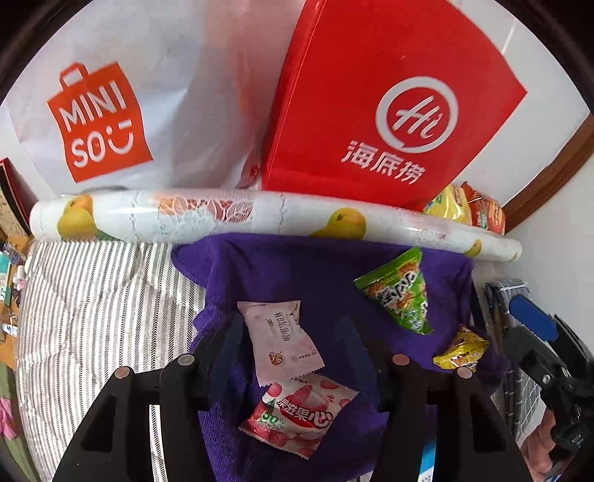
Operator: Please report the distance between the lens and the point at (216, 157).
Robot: ~7.0 in
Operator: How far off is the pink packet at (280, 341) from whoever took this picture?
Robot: ~5.9 in
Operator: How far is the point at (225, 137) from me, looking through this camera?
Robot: ~6.6 in
